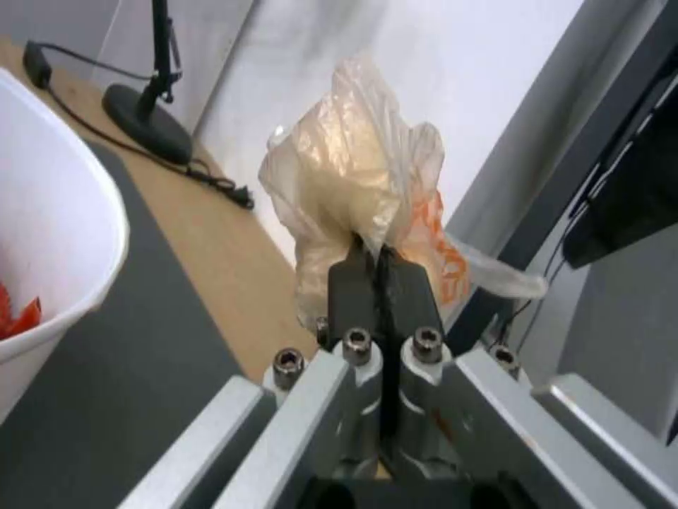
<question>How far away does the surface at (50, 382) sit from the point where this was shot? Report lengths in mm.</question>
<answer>I'd estimate 211 mm.</answer>
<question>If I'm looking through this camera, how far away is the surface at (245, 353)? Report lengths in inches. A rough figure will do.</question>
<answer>The camera is 14 in from the surface at (245, 353).</answer>
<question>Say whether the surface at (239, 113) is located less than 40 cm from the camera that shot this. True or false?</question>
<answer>false</answer>
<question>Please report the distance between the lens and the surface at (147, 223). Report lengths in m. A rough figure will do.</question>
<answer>Roughly 0.39 m from the viewpoint.</answer>
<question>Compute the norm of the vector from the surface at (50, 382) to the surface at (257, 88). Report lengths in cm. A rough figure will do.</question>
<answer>Close to 60 cm.</answer>
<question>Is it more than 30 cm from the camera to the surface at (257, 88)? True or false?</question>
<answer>true</answer>
